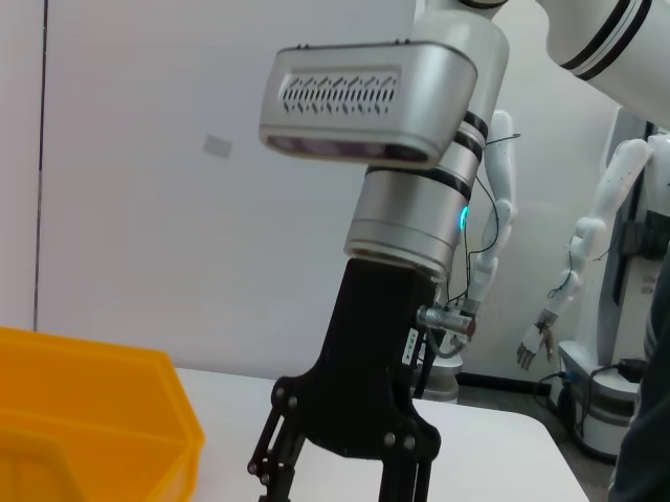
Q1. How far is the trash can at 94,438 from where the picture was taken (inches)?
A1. Roughly 18.2 inches from the viewpoint.

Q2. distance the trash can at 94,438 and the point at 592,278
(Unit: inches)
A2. Roughly 97.2 inches in a straight line.

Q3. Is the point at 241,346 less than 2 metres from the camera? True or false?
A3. true

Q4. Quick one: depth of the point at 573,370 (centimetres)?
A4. Somewhere near 255.4 centimetres.

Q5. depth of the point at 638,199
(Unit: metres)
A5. I'd estimate 2.353 metres.

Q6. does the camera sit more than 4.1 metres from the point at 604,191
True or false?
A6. false

